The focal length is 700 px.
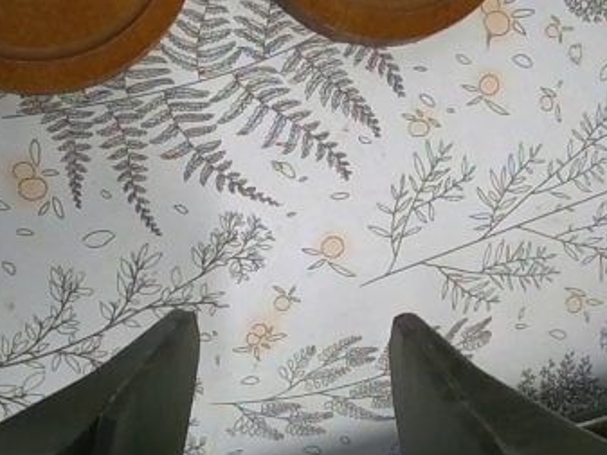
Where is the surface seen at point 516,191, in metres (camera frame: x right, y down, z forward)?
(0.084, -0.014, 0.277)

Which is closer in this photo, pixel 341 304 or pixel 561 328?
pixel 341 304

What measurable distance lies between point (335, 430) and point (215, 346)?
5.7cm

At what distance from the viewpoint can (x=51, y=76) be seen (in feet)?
0.73

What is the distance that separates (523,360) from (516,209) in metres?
0.06

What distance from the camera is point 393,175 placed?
264 mm

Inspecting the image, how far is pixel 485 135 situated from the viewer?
0.27 meters

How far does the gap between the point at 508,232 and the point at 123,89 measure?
0.15 m

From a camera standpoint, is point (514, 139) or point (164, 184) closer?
point (164, 184)

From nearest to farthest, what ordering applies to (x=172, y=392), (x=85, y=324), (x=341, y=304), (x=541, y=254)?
1. (x=172, y=392)
2. (x=85, y=324)
3. (x=341, y=304)
4. (x=541, y=254)

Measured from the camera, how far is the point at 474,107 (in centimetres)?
27.0

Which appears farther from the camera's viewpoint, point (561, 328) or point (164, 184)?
point (561, 328)

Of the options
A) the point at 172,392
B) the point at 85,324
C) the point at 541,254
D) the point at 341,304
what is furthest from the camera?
the point at 541,254

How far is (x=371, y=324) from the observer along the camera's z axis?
265mm

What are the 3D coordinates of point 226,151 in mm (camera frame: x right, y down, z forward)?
(-27, -26, 247)

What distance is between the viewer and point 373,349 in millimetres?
266

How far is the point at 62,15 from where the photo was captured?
22.3cm

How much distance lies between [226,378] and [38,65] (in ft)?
0.40

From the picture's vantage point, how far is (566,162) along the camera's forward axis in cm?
28.2

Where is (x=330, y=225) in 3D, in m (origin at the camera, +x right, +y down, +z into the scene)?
(0.010, -0.001, 0.259)

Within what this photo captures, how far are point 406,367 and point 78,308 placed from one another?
147mm

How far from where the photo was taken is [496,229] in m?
0.28

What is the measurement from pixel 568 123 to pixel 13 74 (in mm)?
207
